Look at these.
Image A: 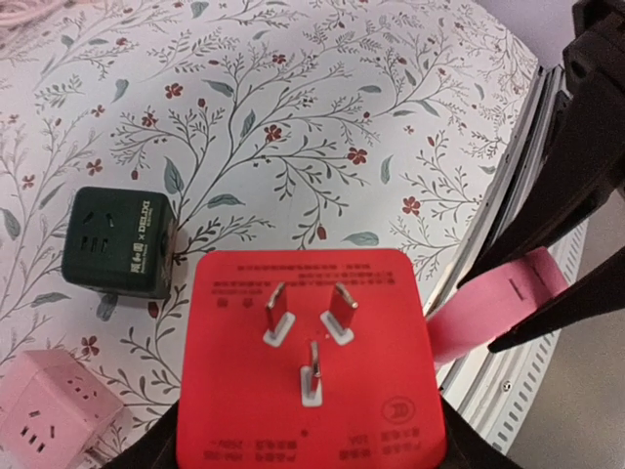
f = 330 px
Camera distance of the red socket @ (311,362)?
7.2 centimeters
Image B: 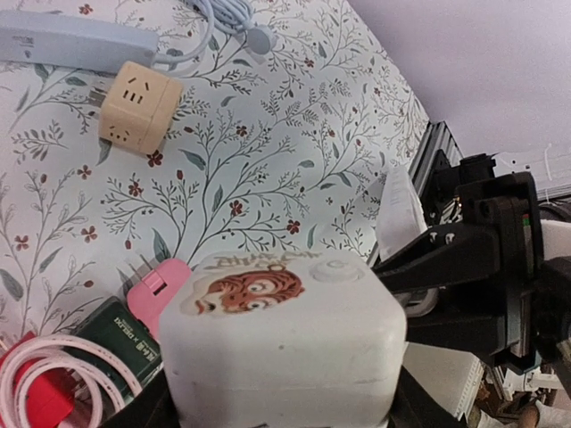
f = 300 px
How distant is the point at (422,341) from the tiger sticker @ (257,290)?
9.3 centimeters
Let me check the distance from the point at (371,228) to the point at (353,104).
19.9 centimeters
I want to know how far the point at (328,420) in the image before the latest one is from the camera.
6.4 centimeters
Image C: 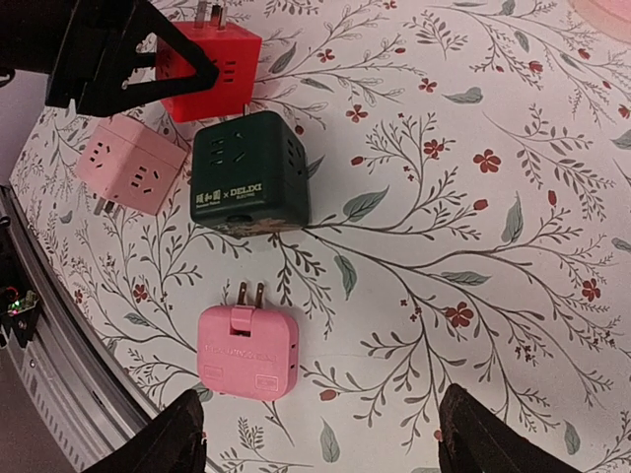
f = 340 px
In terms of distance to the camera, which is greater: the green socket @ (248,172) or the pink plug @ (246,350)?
The pink plug
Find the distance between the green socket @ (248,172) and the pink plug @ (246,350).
10.4 centimeters
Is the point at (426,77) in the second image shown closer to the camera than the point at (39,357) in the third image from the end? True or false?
False
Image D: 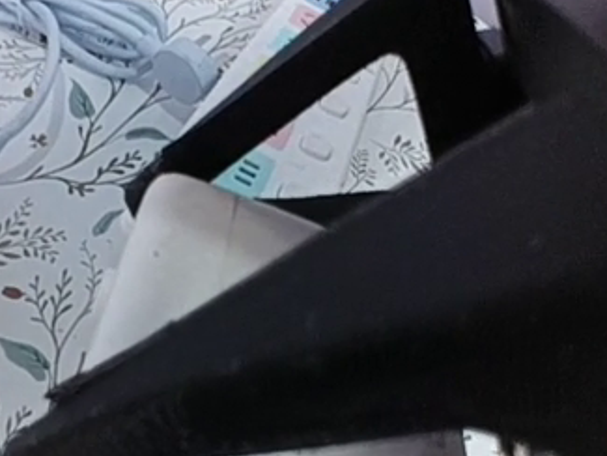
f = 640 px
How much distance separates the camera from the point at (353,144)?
40.7 centimeters
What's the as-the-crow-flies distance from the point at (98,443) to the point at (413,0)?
8.1 centimeters
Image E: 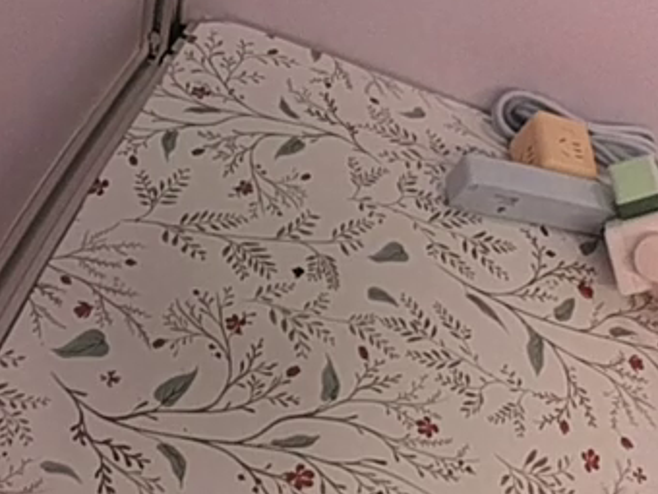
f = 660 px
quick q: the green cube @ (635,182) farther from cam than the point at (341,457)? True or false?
True
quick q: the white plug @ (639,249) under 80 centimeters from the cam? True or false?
True
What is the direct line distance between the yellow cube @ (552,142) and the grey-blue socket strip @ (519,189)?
6.2 centimeters
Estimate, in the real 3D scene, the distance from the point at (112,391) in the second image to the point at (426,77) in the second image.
77.6 centimeters
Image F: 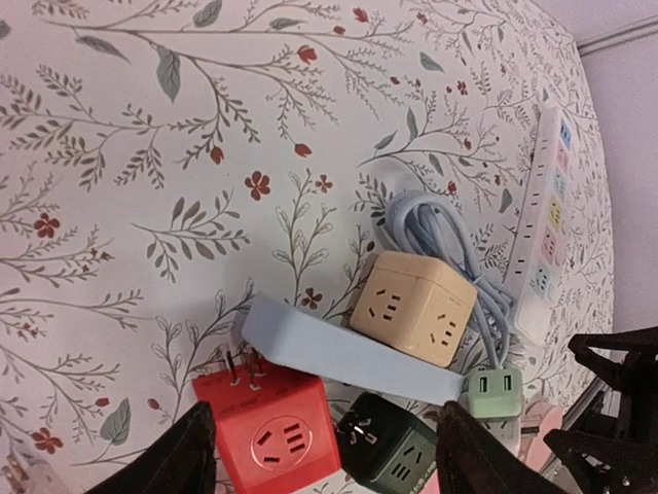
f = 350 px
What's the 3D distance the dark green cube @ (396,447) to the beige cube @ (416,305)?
9.1 centimeters
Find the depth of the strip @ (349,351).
16.9 centimeters
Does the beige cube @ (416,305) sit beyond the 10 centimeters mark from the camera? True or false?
True
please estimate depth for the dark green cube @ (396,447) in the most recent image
18.7 centimeters
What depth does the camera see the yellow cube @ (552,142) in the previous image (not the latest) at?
52.7 centimeters
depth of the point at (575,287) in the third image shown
15.9 centimeters
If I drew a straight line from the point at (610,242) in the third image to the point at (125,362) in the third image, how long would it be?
36.8 centimeters
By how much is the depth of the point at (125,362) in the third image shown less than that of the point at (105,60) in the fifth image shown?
30.0 centimeters
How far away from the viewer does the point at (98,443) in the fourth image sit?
6.0 centimeters
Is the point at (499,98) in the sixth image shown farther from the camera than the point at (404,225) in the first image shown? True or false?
True
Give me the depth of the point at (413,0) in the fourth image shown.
10.0 centimeters
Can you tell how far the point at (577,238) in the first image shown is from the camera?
33.3 centimeters
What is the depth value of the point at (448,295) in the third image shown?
18.2 centimeters
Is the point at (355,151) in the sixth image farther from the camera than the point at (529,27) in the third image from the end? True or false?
True
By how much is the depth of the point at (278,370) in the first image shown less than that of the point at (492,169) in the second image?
37.6 centimeters
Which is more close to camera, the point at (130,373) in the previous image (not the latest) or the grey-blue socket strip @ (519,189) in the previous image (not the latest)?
The point at (130,373) in the previous image (not the latest)
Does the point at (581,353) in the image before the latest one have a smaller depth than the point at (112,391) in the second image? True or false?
False
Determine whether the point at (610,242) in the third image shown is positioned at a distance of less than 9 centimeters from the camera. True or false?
False
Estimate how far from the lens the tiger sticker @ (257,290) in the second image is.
7.4 centimeters
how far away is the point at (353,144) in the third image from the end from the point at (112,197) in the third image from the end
16.2 centimeters
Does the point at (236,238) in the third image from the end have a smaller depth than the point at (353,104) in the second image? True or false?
True
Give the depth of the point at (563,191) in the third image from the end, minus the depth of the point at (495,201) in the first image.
-27.0 centimeters
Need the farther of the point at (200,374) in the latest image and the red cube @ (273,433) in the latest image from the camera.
The point at (200,374) in the latest image
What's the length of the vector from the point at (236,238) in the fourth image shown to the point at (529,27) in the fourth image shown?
5.3 centimeters
